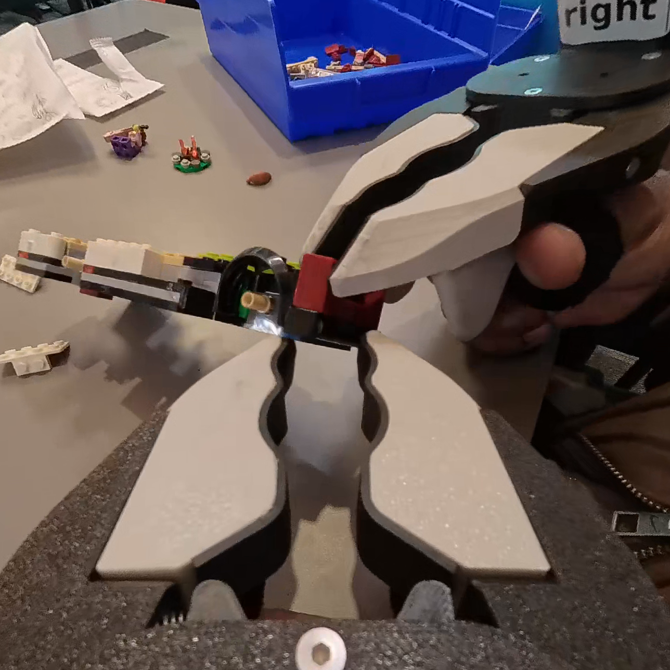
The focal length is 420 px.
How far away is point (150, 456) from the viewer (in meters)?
0.079

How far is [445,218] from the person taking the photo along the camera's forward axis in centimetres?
11.7

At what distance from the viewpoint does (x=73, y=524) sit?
0.214ft

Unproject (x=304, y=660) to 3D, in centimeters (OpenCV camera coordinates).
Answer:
(-0.4, 3.9, 4.7)

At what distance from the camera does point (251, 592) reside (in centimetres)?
15.1

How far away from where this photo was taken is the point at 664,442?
17.1 centimetres

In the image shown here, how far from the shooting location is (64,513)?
0.067m

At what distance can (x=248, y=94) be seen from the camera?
476 millimetres

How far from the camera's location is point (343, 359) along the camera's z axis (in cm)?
23.3

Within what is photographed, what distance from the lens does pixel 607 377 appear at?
0.267 m

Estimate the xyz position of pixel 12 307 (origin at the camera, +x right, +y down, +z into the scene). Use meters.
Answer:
(-0.195, -0.015, 0.250)

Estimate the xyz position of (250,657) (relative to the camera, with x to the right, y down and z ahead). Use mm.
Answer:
(-10, 38, 46)
